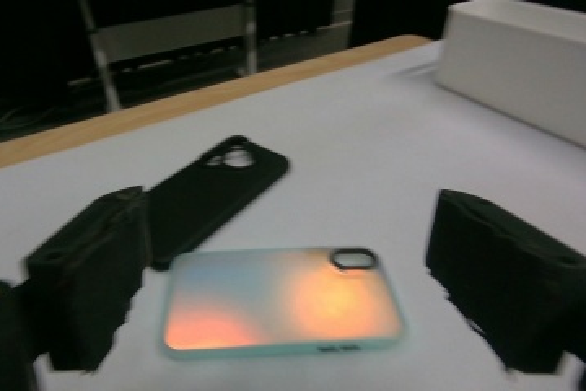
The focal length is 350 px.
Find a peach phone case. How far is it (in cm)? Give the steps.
Position in the image: (280, 302)
Edges: (165, 306), (392, 296)
Apparent span = √((392 - 165)² + (306 - 296)²) = 227 px
Physical span ≈ 14.9 cm
Distance from the camera = focal length × physical span / apparent span = 350 × 14.9 / 227 = 23.0 cm
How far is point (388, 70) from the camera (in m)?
0.52
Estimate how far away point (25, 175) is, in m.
0.34
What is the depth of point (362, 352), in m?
0.21
